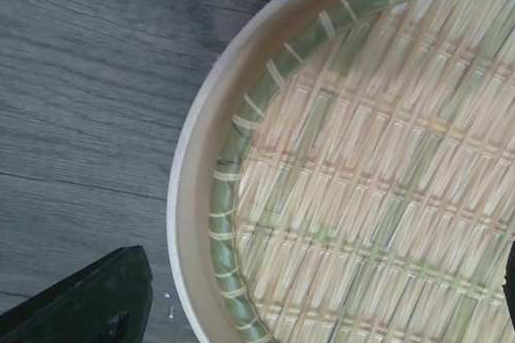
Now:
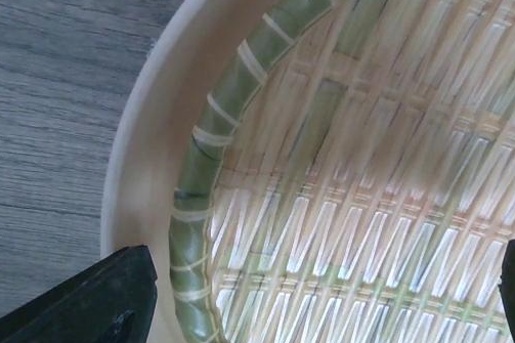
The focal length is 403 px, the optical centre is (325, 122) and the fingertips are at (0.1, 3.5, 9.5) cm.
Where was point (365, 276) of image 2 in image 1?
[347, 236]
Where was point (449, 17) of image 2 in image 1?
[408, 50]
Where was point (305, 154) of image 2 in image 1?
[307, 140]
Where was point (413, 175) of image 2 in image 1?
[383, 161]
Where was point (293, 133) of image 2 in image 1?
[299, 125]
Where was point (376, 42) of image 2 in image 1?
[358, 65]
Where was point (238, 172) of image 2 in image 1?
[260, 149]
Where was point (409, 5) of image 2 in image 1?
[380, 41]
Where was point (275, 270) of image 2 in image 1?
[282, 225]
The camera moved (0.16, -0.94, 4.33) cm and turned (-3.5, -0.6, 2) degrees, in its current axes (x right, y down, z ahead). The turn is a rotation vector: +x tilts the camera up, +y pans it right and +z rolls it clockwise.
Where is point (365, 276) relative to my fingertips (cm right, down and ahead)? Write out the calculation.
Same point in image 1: (347, 236)
Lens distortion: small
With the camera's turn undone = (347, 236) rotated by (3.5, 0.6, -2) degrees = (354, 209)
Disparity in y = 209 - 276 = -67 px
Pixels from centre = 209 - 122 = 87 px
Depth = (focal length * move down - pixels from centre * move ahead) / disparity = (403 * (-0.94) - 87 * 4.33) / (-67) = (-378.82 - 376.71) / (-67) = -755.53 / (-67) = 11.3 cm
Right of the camera = (x - centre x) * depth / focal length = (365 - 325) * 11.3 / 403 = 1.1 cm
Down from the camera = (y - centre y) * depth / focal length = (276 - 122) * 11.3 / 403 = 4.3 cm
Offset = (right, down, depth) - fingertips = (1.1, 4.3, 11.3) - (0.1, 3.5, 9.5) = (1.0, 0.8, 1.8) cm
Between the fingers? maybe
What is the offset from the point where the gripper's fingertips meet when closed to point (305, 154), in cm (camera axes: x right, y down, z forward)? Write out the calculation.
Same point in image 1: (307, 140)
Lens distortion: small
With the camera's turn undone = (307, 140) rotated by (3.5, 0.6, -2) degrees = (311, 116)
Disparity in y = 116 - 154 = -38 px
Pixels from centre = 116 - 122 = -6 px
Depth = (focal length * move down - pixels from centre * move ahead) / disparity = (403 * (-0.94) - (-6) * 4.33) / (-38) = (-378.82 - (-25.98)) / (-38) = -352.84 / (-38) = 9.3 cm
Right of the camera = (x - centre x) * depth / focal length = (305 - 325) * 9.3 / 403 = -0.5 cm
Down from the camera = (y - centre y) * depth / focal length = (154 - 122) * 9.3 / 403 = 0.7 cm
Offset = (right, down, depth) - fingertips = (-0.5, 0.7, 9.3) - (0.1, 3.5, 9.5) = (-0.6, -2.8, -0.2) cm
Between the fingers? no
